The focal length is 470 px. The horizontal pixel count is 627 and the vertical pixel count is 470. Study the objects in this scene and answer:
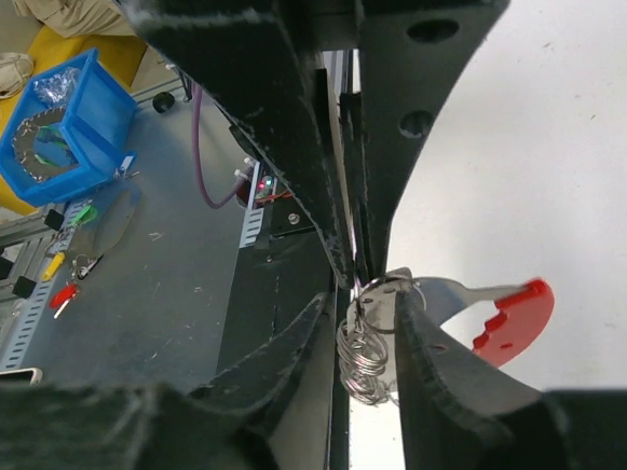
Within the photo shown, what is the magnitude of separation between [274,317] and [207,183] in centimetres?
27.3

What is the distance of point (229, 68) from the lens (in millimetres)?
80

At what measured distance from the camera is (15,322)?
0.731m

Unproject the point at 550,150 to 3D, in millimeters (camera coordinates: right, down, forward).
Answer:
(245, -88, 457)

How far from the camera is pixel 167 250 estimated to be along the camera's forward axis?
66.0cm

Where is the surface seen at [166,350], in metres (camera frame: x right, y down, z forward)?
(-0.169, 0.136, 0.561)

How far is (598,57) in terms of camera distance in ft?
1.605

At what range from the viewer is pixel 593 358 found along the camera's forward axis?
0.340 m

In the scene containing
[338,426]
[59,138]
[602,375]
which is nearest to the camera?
[602,375]

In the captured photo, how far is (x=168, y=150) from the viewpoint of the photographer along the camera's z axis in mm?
798

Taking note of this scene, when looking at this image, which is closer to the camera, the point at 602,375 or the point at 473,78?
the point at 602,375

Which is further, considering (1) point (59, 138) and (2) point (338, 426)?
(1) point (59, 138)

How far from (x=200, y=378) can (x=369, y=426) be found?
20.6 centimetres

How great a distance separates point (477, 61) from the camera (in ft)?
1.880

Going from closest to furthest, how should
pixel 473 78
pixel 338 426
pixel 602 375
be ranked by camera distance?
1. pixel 602 375
2. pixel 338 426
3. pixel 473 78

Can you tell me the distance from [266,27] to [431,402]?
0.199 ft

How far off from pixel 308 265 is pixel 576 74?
0.368m

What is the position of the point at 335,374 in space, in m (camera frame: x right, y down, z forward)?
(0.021, 0.132, 0.436)

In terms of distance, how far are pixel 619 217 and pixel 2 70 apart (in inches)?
117.77

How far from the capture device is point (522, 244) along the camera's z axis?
419 millimetres

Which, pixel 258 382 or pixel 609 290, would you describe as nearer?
pixel 258 382

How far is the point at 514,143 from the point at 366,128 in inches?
17.34

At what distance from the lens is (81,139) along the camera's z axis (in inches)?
30.37
